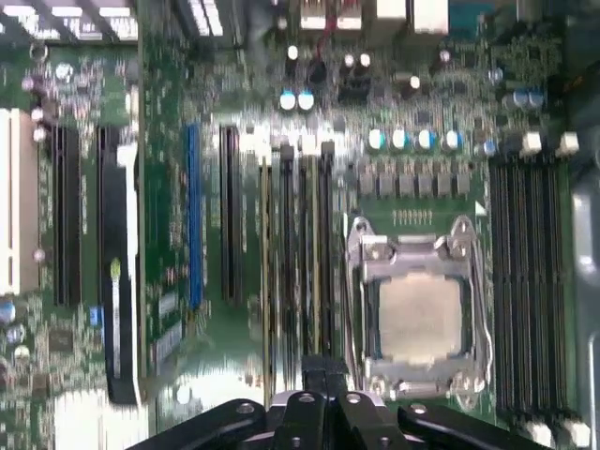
**what's the real distance the surface at (250, 392) to the processor socket seen at (417, 313)
Report lengths in cm.**
About 9.5 centimeters.

**Is the surface at (250, 392) farther from the camera than the surface at (322, 412)?**
Yep.

**Which of the two, the surface at (112, 257) or the surface at (488, 346), is further from the camera?**
The surface at (488, 346).

**In this picture, how far from the camera is the processor socket seen at (417, 313)? Report lengths in cm.**
About 19.0 centimeters.

**Where along the depth axis is the surface at (222, 434), counting from the camera? Report lengths in cm.**
About 9.5 centimeters.

**The surface at (481, 363) closer than 9 centimeters to the lens?**
Nope.

**I need to know if the surface at (169, 67) is closer than 6.4 centimeters to the camera.**
Nope.

